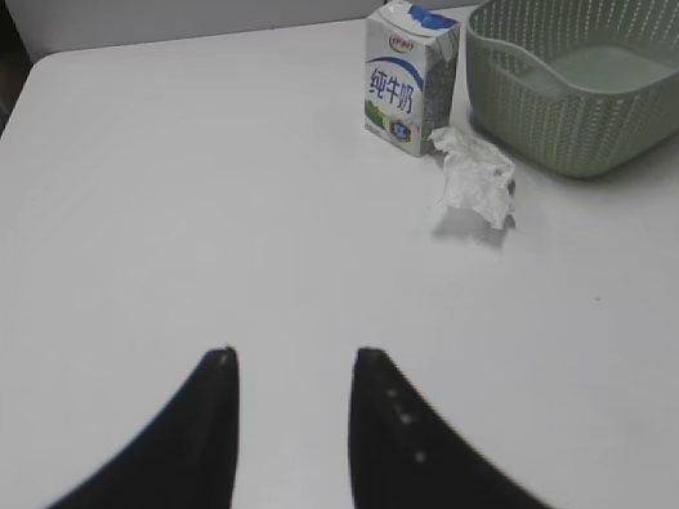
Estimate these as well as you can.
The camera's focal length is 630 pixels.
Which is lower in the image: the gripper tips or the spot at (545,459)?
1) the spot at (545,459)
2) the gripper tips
1)
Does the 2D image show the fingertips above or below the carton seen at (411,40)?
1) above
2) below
2)
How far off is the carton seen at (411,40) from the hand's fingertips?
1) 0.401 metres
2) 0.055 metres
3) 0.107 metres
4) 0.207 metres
1)
